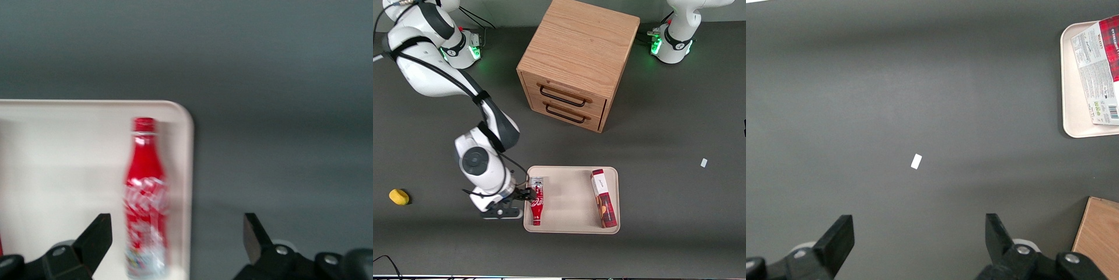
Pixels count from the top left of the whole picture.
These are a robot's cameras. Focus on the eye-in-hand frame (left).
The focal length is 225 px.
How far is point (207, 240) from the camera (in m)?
0.296
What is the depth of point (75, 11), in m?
0.312
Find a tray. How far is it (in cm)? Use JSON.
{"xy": [59, 175], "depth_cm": 31.3}
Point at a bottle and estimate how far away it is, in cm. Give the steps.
Location: (145, 192)
Endpoints: (124, 198), (167, 197)
Apparent size = sqrt((167 - 124)^2 + (198 - 197)^2) = 43 px
Physical size: about 5.0 cm
Depth = focal length * physical size / apparent size = 225 * 5.0 / 43 = 26.2 cm
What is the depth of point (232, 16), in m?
0.296
